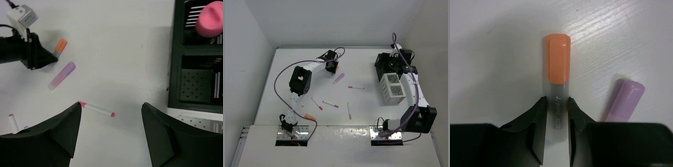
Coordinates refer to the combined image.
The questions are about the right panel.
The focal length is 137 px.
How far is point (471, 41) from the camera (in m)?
0.126
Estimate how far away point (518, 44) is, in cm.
13.0
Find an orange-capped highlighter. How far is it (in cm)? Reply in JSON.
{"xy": [557, 62], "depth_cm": 12.4}
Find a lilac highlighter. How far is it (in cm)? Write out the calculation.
Position in the image: (626, 101)
Edges: (615, 98), (634, 108)
Apparent span = sqrt((634 - 615)**2 + (108 - 98)**2) = 21 px
Physical span ~ 2.3 cm
Distance from the camera = focal length * physical span / apparent span = 137 * 2.3 / 21 = 15.0 cm
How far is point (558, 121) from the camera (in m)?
0.149
